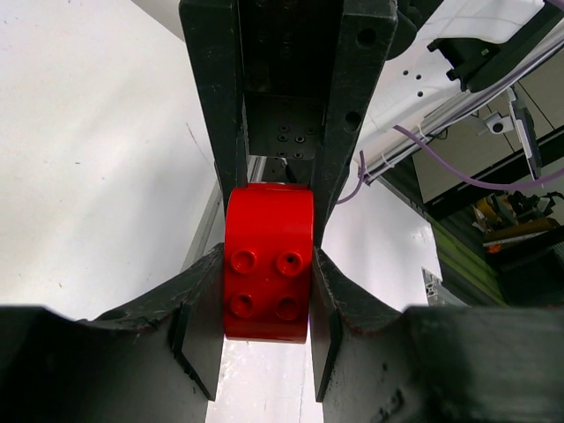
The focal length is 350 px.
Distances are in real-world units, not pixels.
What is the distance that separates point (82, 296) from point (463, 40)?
0.518m

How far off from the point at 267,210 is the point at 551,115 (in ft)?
11.227

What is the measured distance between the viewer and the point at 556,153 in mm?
2737

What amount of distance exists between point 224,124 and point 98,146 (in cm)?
37.2

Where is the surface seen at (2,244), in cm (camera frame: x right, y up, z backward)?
(-26.9, -2.9, -32.9)

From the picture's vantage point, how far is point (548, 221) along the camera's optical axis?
3883mm

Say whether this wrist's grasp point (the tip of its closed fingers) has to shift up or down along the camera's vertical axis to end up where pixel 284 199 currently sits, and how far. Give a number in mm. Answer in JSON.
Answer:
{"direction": "up", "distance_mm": 23}

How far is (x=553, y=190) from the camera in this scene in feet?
13.157

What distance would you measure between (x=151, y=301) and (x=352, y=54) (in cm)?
11.3

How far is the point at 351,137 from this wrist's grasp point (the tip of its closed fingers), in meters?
0.062

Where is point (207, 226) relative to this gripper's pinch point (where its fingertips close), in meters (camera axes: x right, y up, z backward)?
(-0.103, -0.001, -0.356)

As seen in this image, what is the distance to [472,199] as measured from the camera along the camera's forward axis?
12.063ft

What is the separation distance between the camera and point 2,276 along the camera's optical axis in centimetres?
31.7

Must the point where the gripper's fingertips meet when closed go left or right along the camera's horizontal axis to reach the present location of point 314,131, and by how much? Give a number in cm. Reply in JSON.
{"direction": "right", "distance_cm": 2.4}

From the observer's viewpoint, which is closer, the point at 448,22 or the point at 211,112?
the point at 211,112

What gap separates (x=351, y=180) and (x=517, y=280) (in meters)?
3.948

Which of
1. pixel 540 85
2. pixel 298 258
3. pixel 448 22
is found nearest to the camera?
pixel 298 258

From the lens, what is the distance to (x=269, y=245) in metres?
0.128

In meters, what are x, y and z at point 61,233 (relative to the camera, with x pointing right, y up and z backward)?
(-0.237, -0.021, -0.368)

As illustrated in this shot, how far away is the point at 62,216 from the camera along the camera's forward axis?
0.378 m

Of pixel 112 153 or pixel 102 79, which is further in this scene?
pixel 102 79

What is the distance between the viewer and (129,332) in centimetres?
5.1

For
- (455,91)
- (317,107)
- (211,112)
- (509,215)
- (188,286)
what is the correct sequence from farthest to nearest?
(509,215) → (455,91) → (317,107) → (211,112) → (188,286)

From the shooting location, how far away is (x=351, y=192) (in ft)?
2.707

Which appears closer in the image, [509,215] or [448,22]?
[448,22]

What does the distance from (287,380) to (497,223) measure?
4932 mm

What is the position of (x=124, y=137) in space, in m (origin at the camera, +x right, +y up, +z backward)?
(-0.222, 0.110, -0.485)
